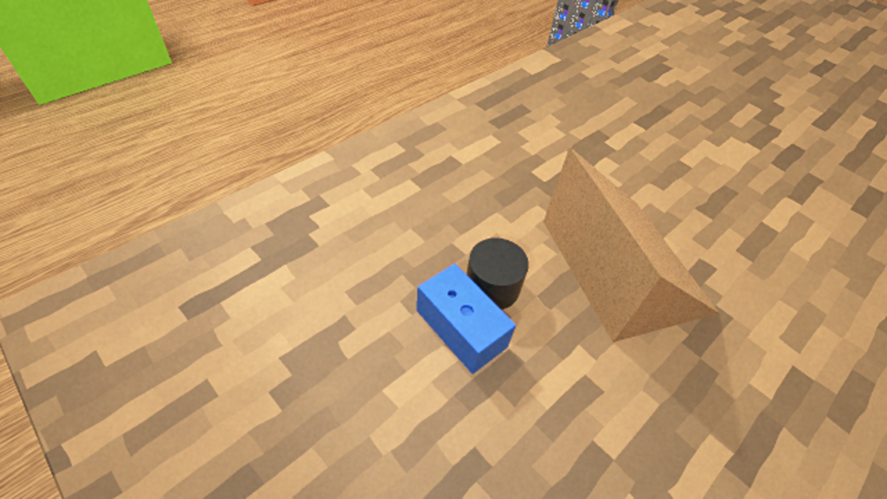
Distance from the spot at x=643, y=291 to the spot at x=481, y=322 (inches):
4.8
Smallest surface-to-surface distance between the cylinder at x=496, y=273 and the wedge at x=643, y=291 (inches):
2.1
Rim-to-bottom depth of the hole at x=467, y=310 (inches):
0.2
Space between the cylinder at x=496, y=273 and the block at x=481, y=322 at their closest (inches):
0.2
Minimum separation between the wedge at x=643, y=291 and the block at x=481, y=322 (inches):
3.5
